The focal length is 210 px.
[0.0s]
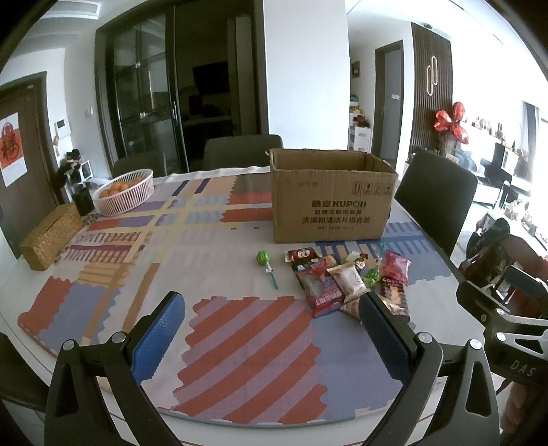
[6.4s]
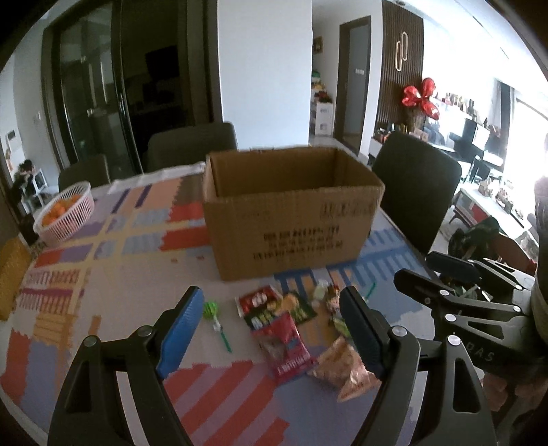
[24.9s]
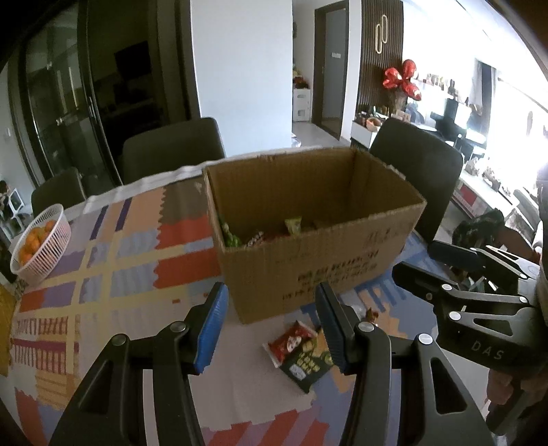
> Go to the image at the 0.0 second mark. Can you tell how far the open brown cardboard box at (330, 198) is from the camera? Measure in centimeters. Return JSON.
{"answer_cm": 34.8}
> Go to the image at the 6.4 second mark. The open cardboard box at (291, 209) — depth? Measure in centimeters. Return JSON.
{"answer_cm": 23.9}
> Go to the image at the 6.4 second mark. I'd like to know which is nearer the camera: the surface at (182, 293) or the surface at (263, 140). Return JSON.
{"answer": "surface at (182, 293)"}
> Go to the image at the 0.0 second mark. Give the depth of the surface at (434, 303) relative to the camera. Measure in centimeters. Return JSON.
{"answer_cm": 26.1}
